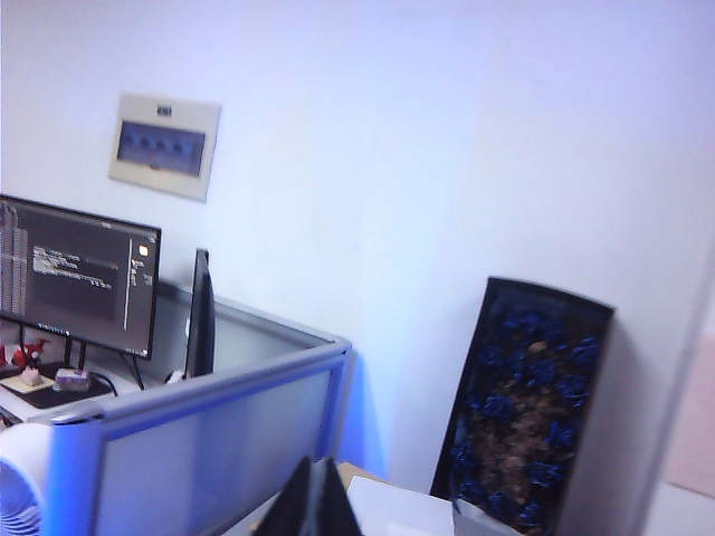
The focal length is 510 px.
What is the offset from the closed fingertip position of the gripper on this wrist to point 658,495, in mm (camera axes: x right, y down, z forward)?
(419, 282, 612)

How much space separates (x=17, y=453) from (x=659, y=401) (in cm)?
100.6

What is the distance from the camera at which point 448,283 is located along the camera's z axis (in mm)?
1051

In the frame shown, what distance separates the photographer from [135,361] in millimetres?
1407

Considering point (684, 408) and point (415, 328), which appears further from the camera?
point (415, 328)

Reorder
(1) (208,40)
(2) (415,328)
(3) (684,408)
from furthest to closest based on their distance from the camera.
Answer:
(1) (208,40) > (2) (415,328) > (3) (684,408)

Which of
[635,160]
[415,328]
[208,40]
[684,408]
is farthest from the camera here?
[208,40]

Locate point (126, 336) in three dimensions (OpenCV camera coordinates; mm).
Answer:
(-630, 187, 1357)

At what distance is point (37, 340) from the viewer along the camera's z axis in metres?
1.616

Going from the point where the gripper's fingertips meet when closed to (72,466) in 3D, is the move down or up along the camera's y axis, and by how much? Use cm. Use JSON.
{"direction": "down", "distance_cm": 19.4}

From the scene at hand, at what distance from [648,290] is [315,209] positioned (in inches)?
27.86

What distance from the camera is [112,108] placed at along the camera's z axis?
1.531 m

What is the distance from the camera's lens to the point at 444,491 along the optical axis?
889 millimetres

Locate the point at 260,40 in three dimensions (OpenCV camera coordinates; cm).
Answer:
(-25.7, -56.3, 127.3)

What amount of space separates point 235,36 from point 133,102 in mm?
396

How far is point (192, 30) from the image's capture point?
1377 millimetres

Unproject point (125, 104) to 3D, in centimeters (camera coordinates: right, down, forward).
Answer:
(-69.9, -47.5, 149.8)

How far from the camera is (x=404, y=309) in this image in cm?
109.9

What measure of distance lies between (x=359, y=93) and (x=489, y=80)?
29.3 cm

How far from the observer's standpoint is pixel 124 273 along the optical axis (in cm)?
132.7

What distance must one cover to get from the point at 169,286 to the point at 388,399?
0.699 m

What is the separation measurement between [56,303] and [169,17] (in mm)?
848

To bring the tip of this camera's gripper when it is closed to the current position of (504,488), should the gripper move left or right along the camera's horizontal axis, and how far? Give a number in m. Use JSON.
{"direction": "right", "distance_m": 0.243}

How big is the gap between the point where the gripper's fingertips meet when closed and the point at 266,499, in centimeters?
100.2

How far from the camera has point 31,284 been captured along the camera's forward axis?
1405 mm

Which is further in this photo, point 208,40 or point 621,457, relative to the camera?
point 208,40

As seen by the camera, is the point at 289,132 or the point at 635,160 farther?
the point at 289,132
